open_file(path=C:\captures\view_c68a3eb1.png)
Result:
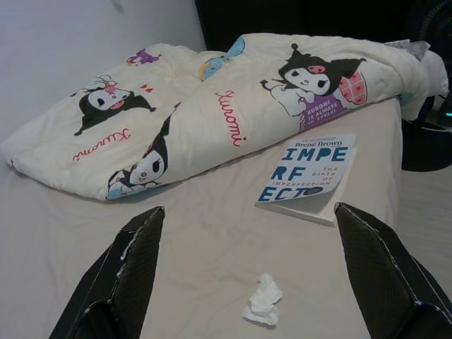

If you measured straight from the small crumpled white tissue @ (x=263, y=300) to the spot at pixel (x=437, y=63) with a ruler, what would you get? 77.5 centimetres.
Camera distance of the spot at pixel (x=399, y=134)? 67.0 centimetres.
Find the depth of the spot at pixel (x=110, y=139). 71.7 centimetres.
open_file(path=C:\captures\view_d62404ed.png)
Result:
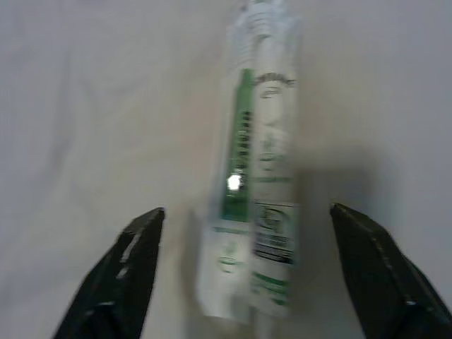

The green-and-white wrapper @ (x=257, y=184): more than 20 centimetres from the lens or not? No.
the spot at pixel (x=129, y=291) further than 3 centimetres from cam Yes.
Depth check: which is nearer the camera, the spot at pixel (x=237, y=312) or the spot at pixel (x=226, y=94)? The spot at pixel (x=237, y=312).
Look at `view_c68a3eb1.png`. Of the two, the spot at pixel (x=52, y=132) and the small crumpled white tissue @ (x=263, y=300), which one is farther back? The spot at pixel (x=52, y=132).
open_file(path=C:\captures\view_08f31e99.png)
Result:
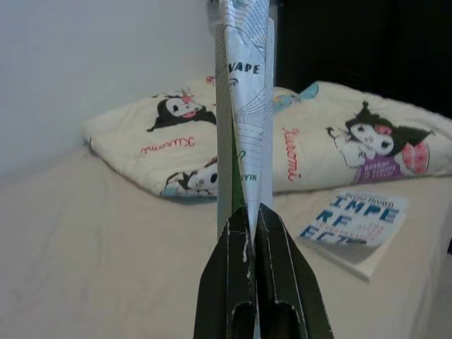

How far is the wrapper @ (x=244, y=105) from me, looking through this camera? 10.7 centimetres.
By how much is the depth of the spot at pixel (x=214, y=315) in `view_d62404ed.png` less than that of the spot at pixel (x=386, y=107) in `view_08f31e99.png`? 68.6 centimetres.
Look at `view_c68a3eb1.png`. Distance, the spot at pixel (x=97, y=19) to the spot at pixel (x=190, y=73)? 35.2 centimetres.
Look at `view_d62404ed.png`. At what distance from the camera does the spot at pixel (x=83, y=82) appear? 19.2 centimetres.
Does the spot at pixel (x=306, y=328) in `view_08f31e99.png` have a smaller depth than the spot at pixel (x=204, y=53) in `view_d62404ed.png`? Yes.
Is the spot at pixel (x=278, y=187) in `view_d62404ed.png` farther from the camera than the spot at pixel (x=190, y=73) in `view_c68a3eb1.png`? No.
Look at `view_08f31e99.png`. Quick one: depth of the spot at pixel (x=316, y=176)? 66.8 centimetres.
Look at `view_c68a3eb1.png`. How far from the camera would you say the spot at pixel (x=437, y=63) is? 76.4 centimetres.
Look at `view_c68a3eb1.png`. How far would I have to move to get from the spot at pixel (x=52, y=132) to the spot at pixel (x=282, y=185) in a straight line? 62.7 centimetres.
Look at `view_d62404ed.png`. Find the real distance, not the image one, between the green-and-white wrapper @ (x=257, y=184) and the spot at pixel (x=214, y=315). 5.5 centimetres.
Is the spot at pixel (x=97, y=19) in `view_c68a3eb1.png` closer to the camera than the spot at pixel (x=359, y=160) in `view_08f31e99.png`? No.
